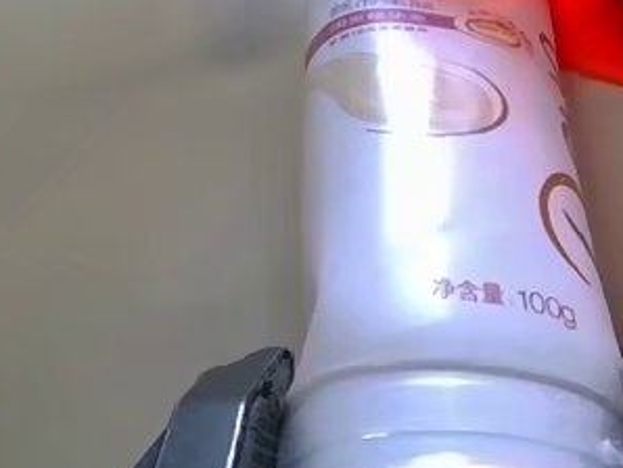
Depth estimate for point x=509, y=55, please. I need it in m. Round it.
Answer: 0.14m
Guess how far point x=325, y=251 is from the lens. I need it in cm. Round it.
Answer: 11cm
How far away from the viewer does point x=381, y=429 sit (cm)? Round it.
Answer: 7cm
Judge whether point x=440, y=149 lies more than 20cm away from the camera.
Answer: No
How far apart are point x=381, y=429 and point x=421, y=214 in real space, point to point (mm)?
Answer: 35mm
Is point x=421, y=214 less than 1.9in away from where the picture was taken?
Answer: No
